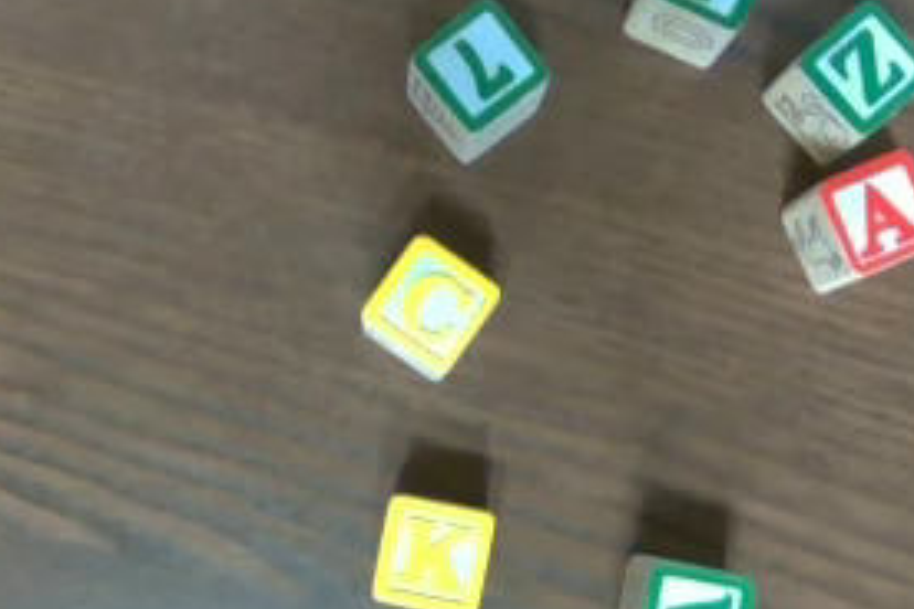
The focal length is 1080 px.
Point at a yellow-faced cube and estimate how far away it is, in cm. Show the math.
Pixel: (438, 534)
Edges: (383, 546), (483, 568)
Size in pixels = √((483 − 383)² + (568 − 546)²) = 102 px
Physical size ≈ 2.9 cm
Distance = focal length × physical size / size in pixels = 1080 × 2.9 / 102 = 30.7 cm
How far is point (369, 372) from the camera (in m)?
0.334
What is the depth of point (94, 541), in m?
0.333
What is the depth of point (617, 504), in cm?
33.3
